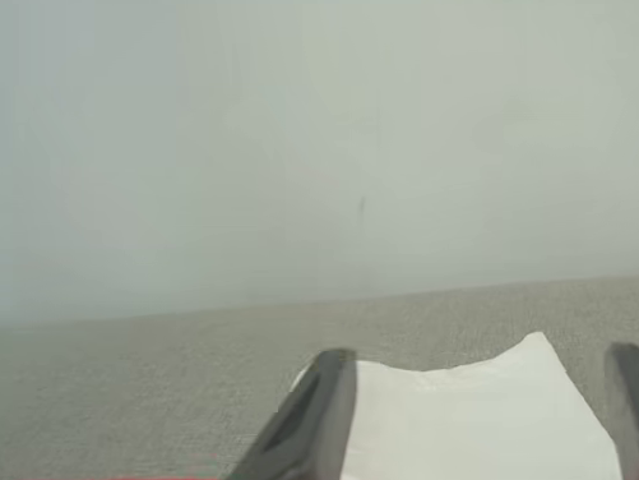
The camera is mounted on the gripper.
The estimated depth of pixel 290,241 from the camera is 558 mm.
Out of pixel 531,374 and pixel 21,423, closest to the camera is pixel 531,374.
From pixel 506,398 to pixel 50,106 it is 450 mm.
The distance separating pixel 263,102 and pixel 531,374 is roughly 323 mm.
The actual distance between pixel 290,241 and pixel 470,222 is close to 153 mm.
